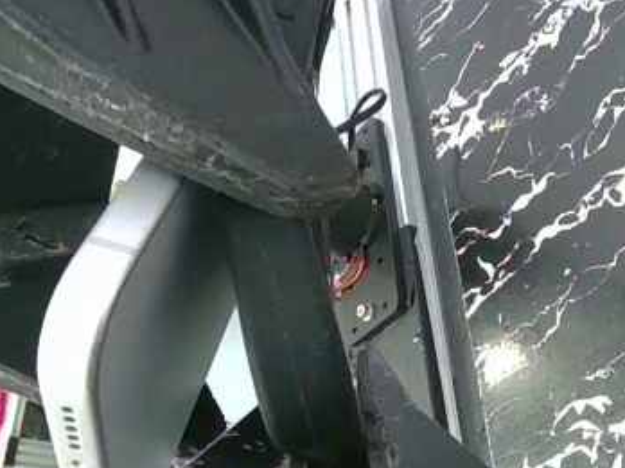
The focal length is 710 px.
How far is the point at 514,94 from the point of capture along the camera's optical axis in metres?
0.470

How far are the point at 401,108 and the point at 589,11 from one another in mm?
197

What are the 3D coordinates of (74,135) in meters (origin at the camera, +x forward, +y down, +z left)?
(0.176, -0.024, 0.058)

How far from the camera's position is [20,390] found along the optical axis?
6.11 inches

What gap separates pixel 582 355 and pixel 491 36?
26.1 cm

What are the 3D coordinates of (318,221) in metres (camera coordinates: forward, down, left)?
(0.109, -0.002, -0.001)

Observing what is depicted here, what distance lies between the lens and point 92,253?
3.68 inches

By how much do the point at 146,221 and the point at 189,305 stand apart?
0.075 feet

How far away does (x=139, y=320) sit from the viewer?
0.099m

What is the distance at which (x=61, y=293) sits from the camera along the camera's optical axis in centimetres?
9.1

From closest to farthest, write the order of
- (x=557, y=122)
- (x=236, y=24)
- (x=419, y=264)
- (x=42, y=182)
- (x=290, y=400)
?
(x=290, y=400)
(x=236, y=24)
(x=42, y=182)
(x=557, y=122)
(x=419, y=264)

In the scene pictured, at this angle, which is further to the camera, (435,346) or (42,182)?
(435,346)

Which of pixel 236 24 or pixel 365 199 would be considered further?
pixel 365 199

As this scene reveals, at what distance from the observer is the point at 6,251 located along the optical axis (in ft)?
0.565

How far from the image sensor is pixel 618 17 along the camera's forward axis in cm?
40.6

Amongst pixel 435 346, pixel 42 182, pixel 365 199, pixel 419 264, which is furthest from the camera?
pixel 365 199

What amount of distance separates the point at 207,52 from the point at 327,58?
2.213 feet

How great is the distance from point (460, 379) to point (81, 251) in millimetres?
370

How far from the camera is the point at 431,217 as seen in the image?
512 millimetres

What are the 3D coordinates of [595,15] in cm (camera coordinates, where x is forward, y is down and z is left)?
(42.3, -13.3, -17.2)

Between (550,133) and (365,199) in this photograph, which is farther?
(365,199)

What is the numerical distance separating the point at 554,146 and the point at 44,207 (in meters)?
0.323

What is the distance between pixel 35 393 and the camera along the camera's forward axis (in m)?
0.152
